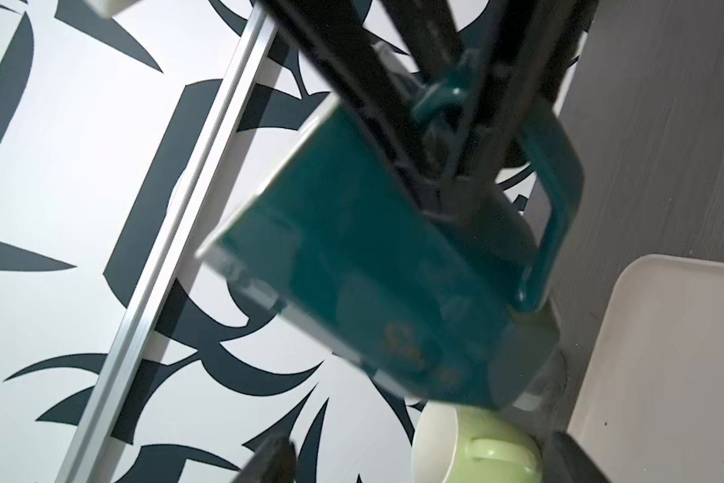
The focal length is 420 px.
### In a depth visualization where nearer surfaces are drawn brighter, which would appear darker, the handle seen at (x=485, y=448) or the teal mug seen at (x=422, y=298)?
the handle

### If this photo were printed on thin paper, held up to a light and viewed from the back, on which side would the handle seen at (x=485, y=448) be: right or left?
left

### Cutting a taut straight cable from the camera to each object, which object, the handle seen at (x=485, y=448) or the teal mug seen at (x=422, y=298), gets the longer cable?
the handle

